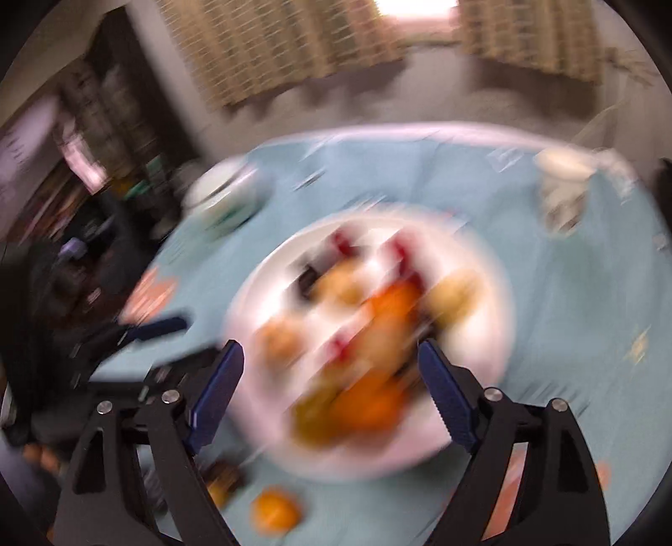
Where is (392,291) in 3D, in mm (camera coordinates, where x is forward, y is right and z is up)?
(199, 47, -13)

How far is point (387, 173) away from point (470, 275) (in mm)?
217

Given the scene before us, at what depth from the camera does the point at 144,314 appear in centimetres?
35.6

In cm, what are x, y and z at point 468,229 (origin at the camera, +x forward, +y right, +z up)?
(25.7, 15.1, 5.0)

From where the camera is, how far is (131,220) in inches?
59.52

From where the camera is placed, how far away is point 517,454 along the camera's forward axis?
0.120 m

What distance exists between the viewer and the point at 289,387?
21.5 centimetres

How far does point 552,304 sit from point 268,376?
278 mm

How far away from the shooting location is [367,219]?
281 mm

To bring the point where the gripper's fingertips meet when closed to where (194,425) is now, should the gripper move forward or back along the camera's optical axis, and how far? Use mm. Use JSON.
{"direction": "back", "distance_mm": 67}

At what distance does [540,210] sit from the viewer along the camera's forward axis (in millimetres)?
225

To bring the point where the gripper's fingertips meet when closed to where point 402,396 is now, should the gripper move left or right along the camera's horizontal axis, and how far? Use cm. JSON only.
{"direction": "right", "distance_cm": 4.8}

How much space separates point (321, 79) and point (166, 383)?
105.6 centimetres

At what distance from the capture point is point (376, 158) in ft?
1.274

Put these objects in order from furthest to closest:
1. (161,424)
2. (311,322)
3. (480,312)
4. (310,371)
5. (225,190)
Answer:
(225,190) > (311,322) > (310,371) > (480,312) > (161,424)

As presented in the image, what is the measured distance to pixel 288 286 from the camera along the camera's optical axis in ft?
0.941

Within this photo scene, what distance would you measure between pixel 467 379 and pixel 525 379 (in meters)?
0.137

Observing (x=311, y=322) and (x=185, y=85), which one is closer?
(x=311, y=322)

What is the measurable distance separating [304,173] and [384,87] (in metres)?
0.626

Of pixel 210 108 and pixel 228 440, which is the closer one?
pixel 228 440

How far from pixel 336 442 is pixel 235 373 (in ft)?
0.362

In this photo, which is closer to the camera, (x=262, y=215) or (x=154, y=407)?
(x=154, y=407)

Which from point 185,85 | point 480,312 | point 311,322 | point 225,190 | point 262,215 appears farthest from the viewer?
point 185,85

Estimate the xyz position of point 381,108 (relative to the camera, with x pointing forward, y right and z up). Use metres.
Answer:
(0.817, 0.184, 0.623)

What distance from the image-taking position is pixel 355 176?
1.243ft

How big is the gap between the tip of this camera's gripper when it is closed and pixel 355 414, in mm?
66

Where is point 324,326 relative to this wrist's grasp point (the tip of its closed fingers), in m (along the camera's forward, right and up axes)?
(0.116, -0.009, -0.013)
